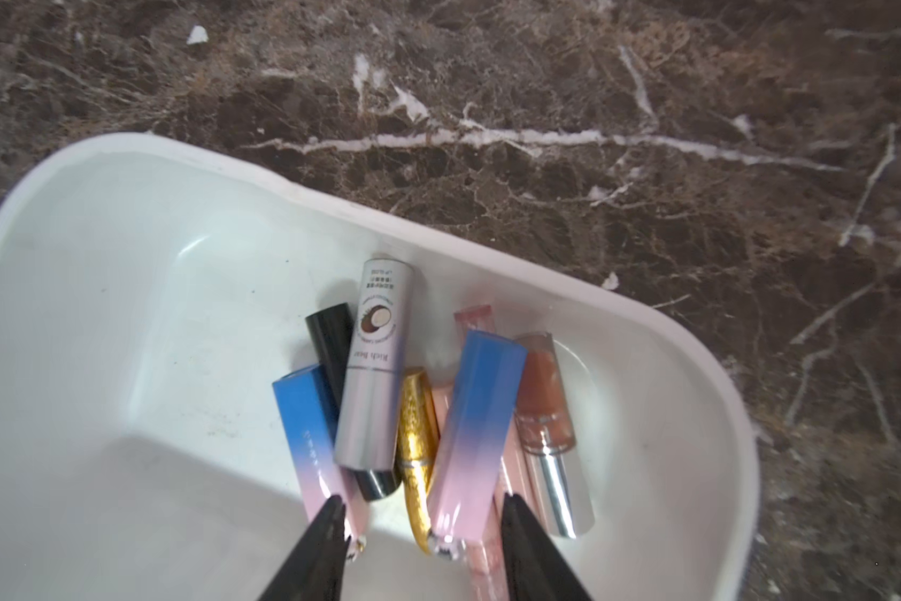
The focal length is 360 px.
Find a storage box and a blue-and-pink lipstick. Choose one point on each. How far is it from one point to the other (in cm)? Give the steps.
Storage box: pixel (135, 144), depth: about 11.1 cm
Blue-and-pink lipstick: pixel (474, 426), depth: about 13.4 cm
Gap across the image: about 14.0 cm
Depth gap = 13.4 - 11.1 = 2.3 cm
Distance = sqrt(gap across the image^2 + depth gap^2) = sqrt(14.0^2 + 2.3^2) = 14.2 cm
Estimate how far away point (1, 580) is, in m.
0.12
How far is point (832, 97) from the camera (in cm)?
16.3
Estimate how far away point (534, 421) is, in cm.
14.9
